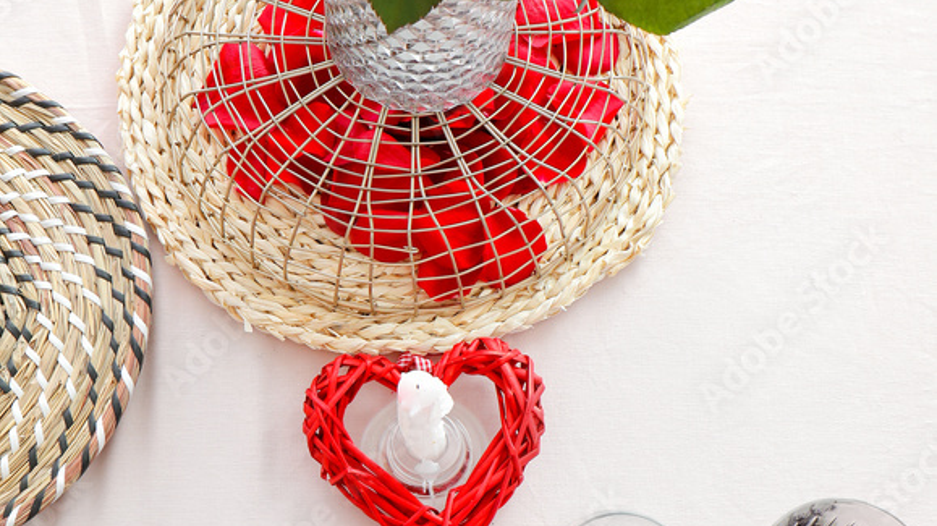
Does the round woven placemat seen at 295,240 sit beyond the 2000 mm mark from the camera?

no

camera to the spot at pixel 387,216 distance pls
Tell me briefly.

1035 mm or so.

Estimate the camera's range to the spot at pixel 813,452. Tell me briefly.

Looks like 1083 mm.

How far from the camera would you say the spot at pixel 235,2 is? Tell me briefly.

Estimated at 1087 mm.

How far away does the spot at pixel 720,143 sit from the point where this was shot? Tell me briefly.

Depth: 1121 mm.

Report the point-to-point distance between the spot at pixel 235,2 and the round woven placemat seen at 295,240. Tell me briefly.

157 mm or so.

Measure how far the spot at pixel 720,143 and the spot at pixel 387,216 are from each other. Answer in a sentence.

I'd say 237 mm.

